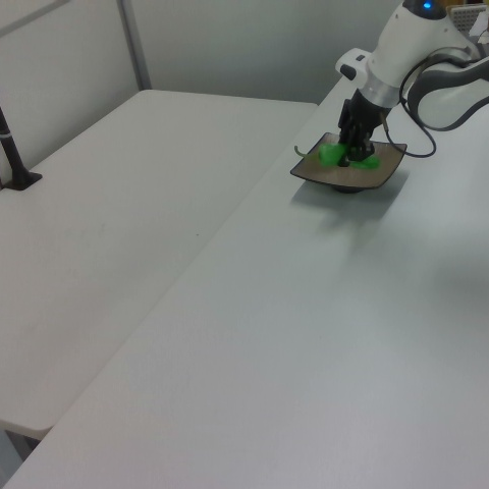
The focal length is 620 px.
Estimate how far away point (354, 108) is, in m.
1.13
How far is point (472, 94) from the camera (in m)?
0.94
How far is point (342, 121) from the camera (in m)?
1.23
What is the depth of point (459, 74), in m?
0.94
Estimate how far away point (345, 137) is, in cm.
123.6
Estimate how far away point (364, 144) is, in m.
1.16
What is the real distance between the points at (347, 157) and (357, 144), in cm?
3.6
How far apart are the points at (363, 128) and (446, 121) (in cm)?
21.2
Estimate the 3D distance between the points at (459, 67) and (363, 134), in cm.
23.7
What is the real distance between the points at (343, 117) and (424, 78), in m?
0.28
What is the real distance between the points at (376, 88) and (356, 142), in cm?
14.7
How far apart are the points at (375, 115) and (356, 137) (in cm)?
7.1
